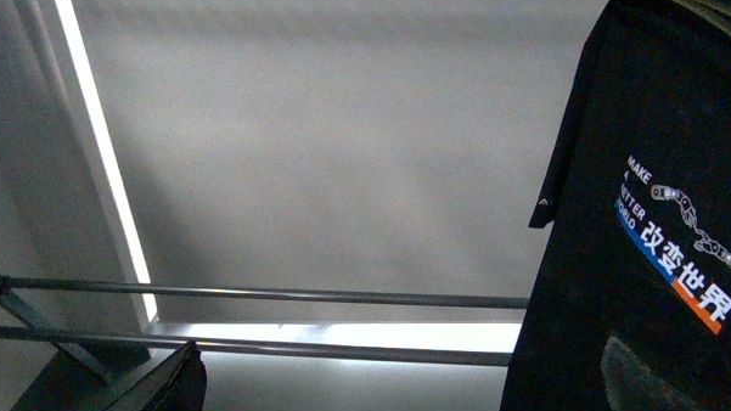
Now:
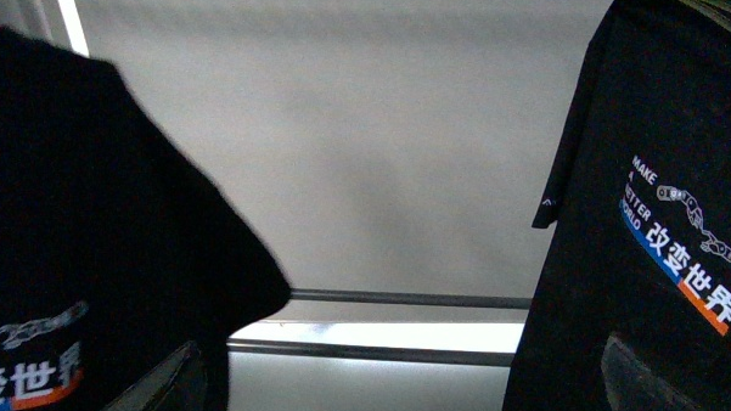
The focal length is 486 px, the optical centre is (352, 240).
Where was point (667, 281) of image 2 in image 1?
[661, 280]
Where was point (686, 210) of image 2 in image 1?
[680, 210]
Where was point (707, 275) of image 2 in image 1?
[700, 274]
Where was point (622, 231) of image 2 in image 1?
[617, 230]
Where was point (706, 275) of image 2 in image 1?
[699, 274]
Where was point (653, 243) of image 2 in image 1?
[648, 243]
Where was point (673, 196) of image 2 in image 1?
[667, 195]
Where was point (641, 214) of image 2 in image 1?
[636, 214]
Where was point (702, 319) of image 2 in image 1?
[696, 318]
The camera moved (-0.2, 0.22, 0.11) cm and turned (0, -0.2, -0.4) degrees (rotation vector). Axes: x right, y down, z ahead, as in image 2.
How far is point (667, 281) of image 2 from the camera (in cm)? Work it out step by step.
Match in image 1: (661, 280)
Lens distortion: small
Without the rotation = (661, 280) rotated by (0, 0.2, 0.4) degrees = (663, 282)
Parallax in x = 663 - 667 = -4 px, too small to triangulate
Depth by eye ≈ 53.4 cm
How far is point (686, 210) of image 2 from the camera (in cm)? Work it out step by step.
Match in image 1: (680, 210)
Lens distortion: small
Without the rotation = (680, 210) rotated by (0, 0.2, 0.4) degrees = (683, 212)
Parallax in x = 683 - 686 = -3 px, too small to triangulate
Depth by eye ≈ 50.8 cm
